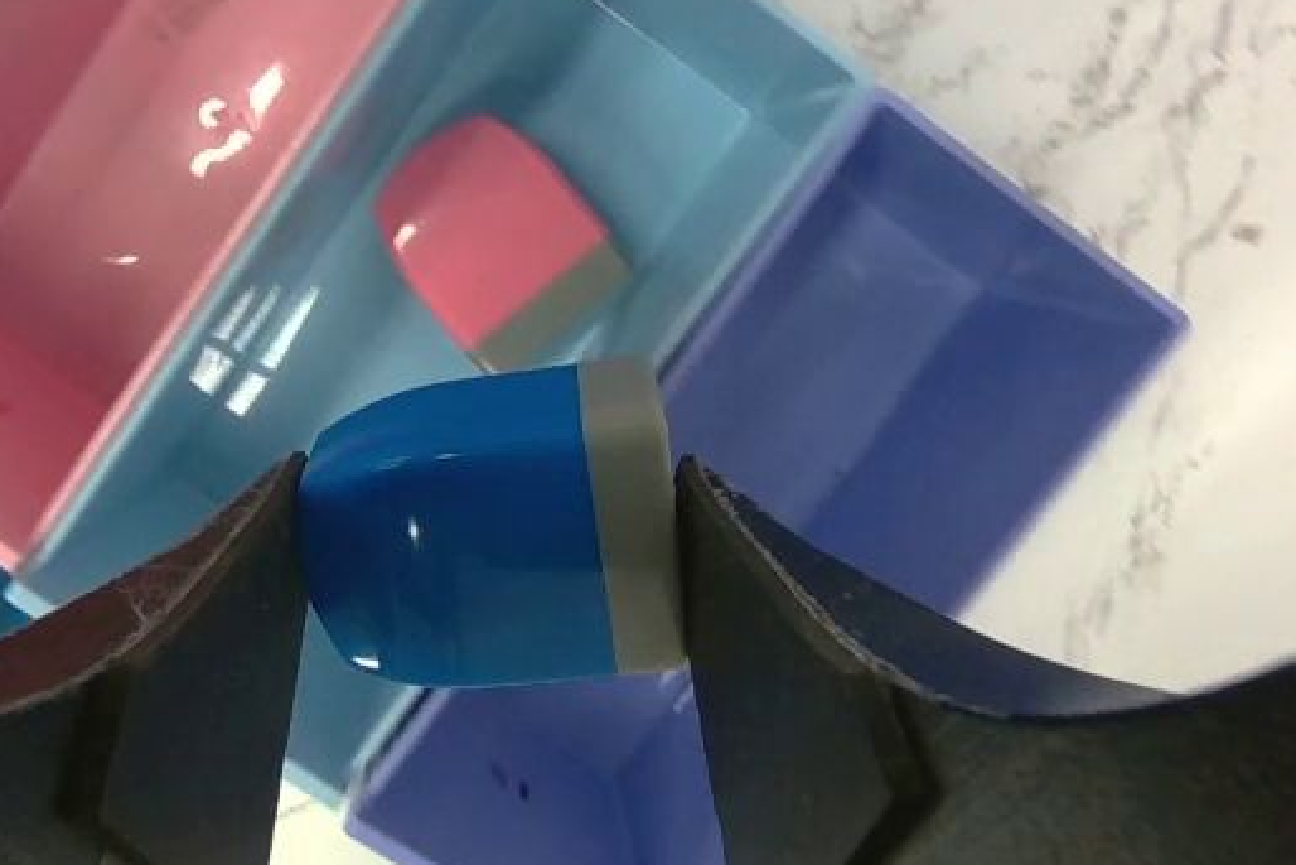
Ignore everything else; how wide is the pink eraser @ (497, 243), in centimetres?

5.3 centimetres

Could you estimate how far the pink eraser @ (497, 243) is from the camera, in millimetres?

222 millimetres

